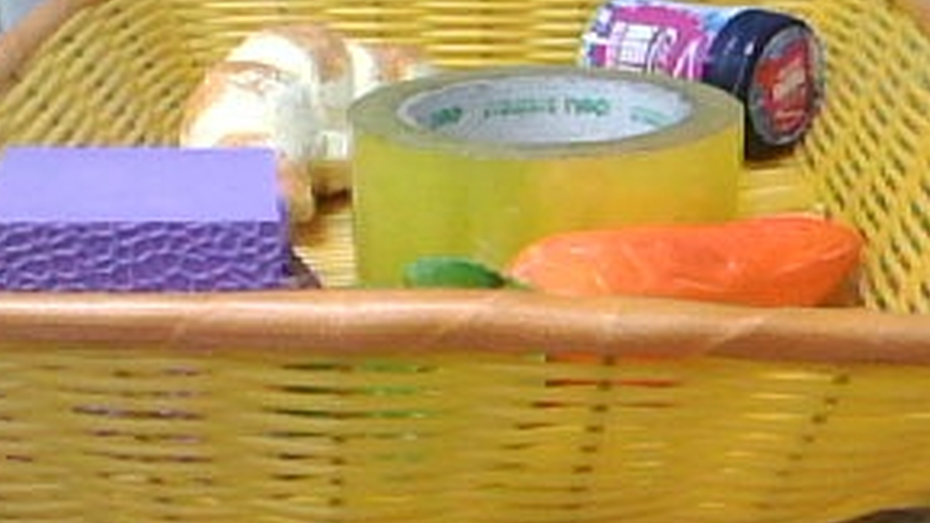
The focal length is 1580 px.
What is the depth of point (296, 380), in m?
0.27
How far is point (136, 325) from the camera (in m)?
0.26
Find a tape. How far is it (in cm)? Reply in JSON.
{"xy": [543, 178], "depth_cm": 39.2}
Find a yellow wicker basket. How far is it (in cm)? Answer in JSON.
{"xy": [405, 418], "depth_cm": 27.9}
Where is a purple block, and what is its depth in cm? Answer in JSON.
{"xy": [129, 216], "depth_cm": 30.7}
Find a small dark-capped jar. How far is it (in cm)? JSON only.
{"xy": [710, 49], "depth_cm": 53.5}
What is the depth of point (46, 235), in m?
0.30
